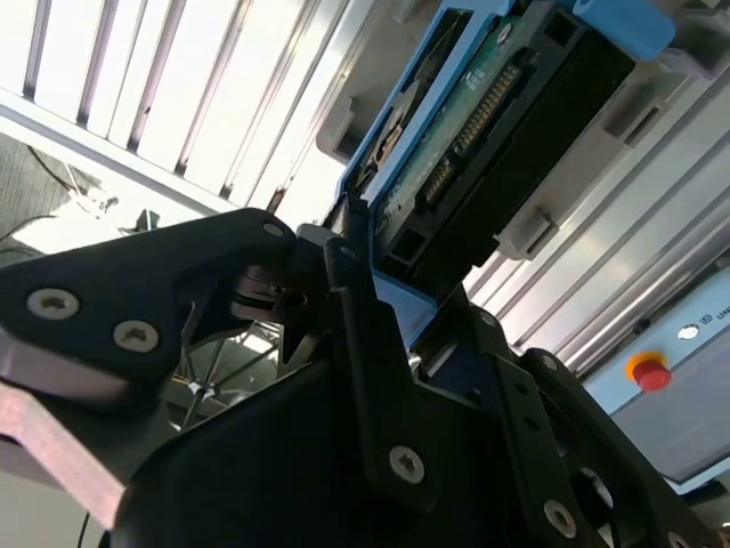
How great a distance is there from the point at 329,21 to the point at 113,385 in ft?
1.03

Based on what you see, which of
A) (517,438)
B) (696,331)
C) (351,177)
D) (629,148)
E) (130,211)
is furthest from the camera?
(130,211)

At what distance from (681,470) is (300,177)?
1.766 ft

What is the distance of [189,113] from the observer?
34.9 centimetres

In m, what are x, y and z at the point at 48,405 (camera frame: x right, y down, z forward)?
(-0.043, 0.018, 0.061)

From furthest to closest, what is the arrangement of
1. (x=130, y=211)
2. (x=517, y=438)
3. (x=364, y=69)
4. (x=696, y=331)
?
(x=130, y=211) > (x=696, y=331) > (x=364, y=69) > (x=517, y=438)

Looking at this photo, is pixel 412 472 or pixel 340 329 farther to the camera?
pixel 340 329

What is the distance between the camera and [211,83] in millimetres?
337

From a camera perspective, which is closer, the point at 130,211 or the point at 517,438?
the point at 517,438

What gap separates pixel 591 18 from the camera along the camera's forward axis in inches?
3.81

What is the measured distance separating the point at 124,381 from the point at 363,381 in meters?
0.04

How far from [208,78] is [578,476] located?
0.34m

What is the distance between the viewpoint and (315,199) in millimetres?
385

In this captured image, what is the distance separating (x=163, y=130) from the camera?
1.167 ft

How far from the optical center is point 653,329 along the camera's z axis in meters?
0.41

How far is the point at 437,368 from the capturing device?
12.6cm

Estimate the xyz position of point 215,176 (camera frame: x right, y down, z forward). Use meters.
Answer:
(-0.123, -0.079, 0.375)

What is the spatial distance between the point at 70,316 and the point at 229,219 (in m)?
0.04

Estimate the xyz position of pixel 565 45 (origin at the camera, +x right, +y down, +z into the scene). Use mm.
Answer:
(46, -52, 103)

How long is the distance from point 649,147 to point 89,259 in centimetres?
40.2

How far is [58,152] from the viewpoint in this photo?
363 millimetres

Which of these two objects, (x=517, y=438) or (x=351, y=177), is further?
(x=351, y=177)

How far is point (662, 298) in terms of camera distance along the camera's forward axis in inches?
16.92
